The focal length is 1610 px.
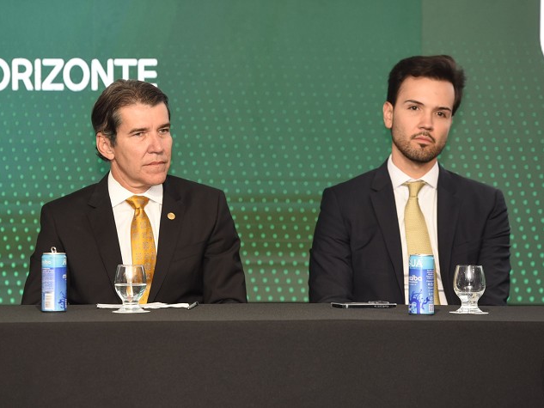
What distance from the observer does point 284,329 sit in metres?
4.27

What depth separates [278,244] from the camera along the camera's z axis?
9.17 meters

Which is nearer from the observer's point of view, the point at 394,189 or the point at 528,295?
the point at 394,189

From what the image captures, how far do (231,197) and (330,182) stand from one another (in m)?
0.57

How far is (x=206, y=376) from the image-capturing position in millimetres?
4223

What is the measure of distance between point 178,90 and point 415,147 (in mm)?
1792

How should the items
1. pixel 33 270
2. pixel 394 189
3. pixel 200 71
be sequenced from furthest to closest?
pixel 200 71
pixel 394 189
pixel 33 270

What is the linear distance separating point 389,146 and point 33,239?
2.08 m

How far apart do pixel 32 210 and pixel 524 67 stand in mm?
2905

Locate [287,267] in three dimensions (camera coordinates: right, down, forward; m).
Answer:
(0.09, 0.36, 9.17)

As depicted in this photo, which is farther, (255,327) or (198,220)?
(198,220)

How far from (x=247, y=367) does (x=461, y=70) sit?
4441mm

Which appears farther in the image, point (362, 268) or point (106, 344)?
point (362, 268)

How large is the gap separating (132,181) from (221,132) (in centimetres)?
205

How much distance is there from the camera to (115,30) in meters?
8.98

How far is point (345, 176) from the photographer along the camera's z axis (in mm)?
9067

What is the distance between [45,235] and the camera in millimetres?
6636

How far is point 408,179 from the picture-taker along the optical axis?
7.69 meters

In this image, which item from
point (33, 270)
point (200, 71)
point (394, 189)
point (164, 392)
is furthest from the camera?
point (200, 71)

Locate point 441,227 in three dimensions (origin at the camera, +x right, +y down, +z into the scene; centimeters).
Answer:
(78, 11, 742)

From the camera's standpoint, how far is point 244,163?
906 cm

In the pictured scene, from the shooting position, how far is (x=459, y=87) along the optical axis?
823 centimetres

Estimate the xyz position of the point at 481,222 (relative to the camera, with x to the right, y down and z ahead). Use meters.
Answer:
(0.98, 0.09, 7.47)
